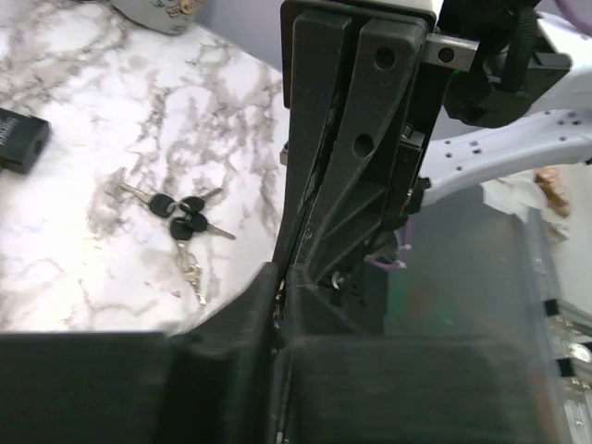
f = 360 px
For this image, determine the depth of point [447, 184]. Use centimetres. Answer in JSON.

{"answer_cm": 39.1}

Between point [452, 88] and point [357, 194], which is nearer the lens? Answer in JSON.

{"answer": "point [357, 194]"}

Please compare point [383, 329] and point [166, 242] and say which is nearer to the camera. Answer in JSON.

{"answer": "point [166, 242]"}

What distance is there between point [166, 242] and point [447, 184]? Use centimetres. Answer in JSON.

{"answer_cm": 30.9}

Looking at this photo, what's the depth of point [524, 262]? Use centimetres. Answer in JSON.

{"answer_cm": 72.4}

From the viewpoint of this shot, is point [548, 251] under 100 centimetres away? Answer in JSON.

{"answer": true}

